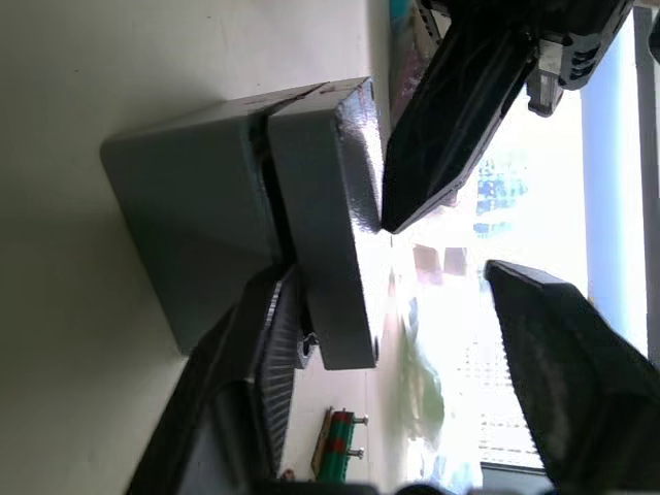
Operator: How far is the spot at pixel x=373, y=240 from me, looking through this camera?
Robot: 127 mm
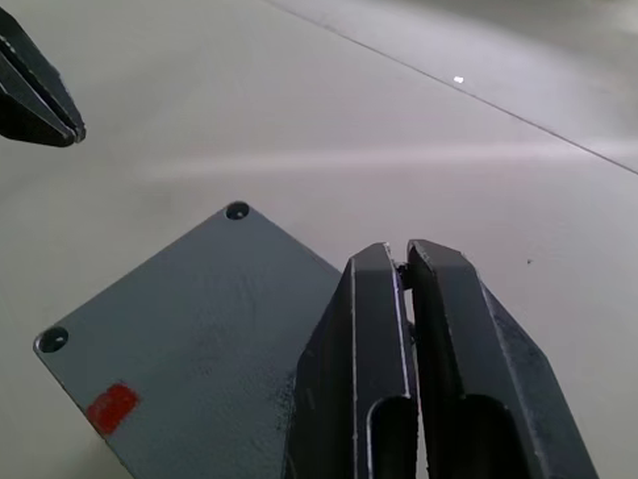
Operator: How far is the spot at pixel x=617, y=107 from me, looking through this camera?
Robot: 272 mm
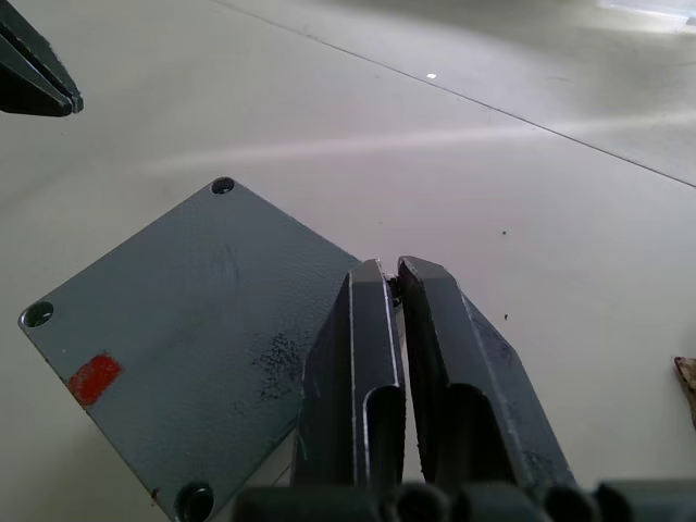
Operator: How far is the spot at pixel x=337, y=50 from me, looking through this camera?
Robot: 306 mm
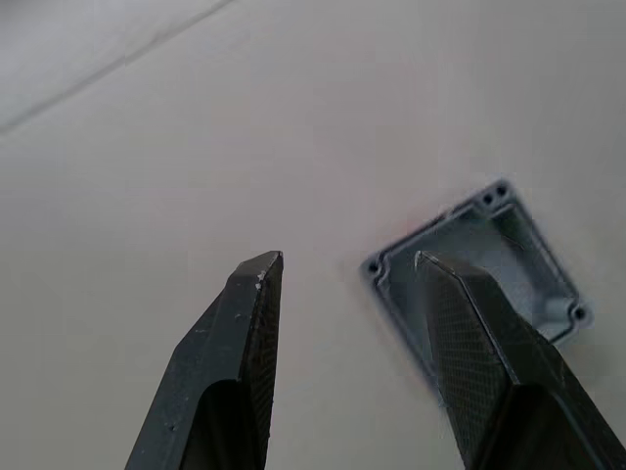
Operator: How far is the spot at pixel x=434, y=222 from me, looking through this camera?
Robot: 173 mm
